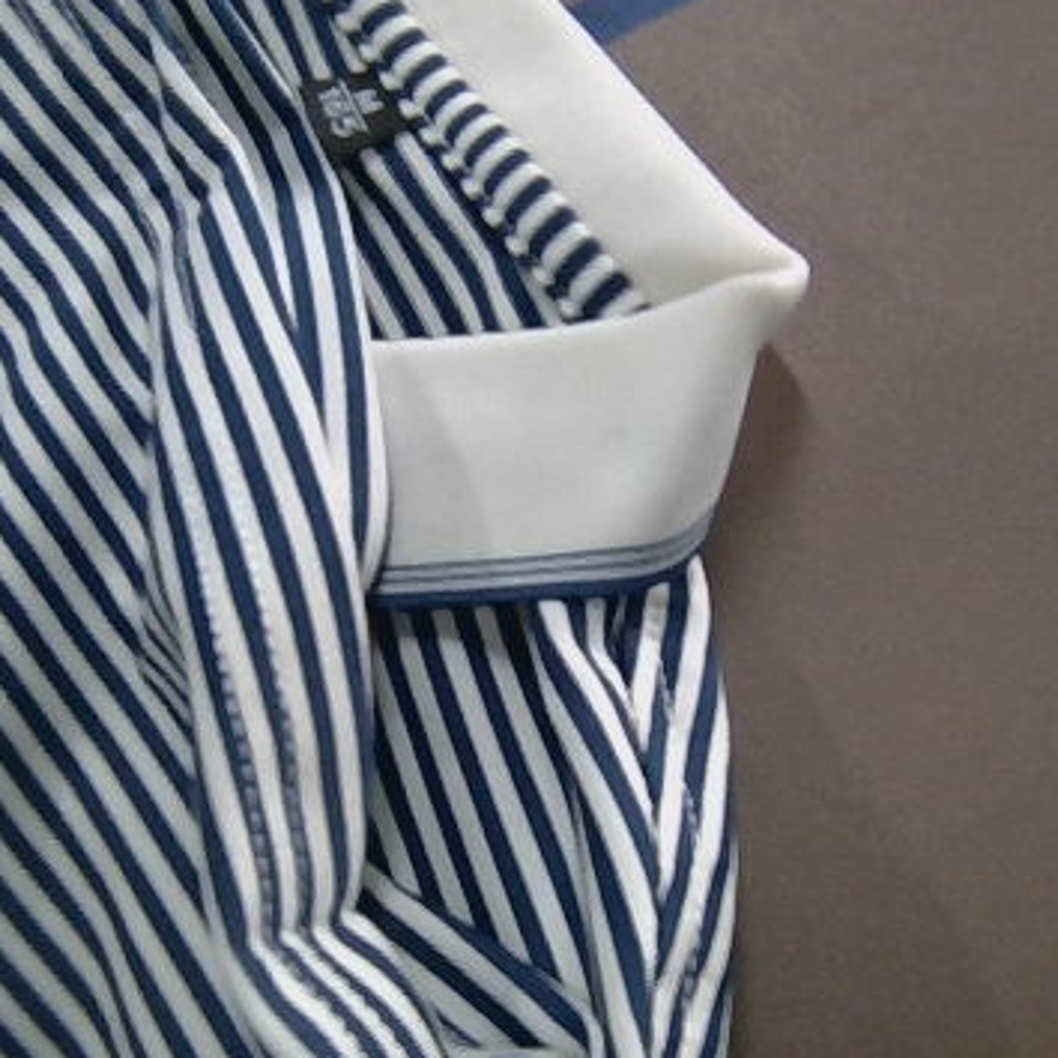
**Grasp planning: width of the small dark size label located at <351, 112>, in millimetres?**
13 mm

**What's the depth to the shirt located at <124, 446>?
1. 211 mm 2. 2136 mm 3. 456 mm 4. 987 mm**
1. 211 mm

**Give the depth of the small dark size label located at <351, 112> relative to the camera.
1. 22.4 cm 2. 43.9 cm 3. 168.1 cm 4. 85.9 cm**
1. 22.4 cm

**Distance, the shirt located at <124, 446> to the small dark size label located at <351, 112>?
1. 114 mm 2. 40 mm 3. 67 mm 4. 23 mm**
3. 67 mm

